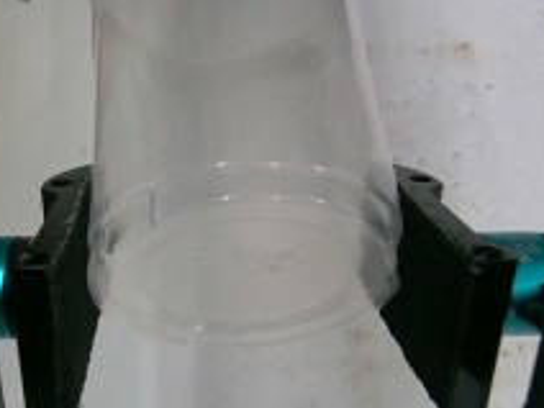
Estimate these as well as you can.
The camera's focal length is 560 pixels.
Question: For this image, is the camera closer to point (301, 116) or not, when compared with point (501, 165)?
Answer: yes

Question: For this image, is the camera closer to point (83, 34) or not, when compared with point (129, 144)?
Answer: no

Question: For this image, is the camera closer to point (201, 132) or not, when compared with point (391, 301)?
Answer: yes

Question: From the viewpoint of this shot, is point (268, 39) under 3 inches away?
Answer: no

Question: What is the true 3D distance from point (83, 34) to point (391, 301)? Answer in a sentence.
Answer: The real-world distance between point (83, 34) and point (391, 301) is approximately 7.0 inches.

